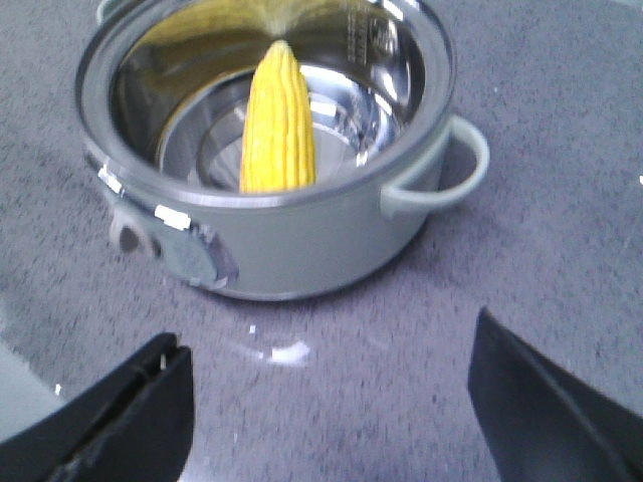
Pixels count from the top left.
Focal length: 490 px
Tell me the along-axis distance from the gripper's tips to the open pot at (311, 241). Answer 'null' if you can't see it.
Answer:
Looks like 6.4 inches.
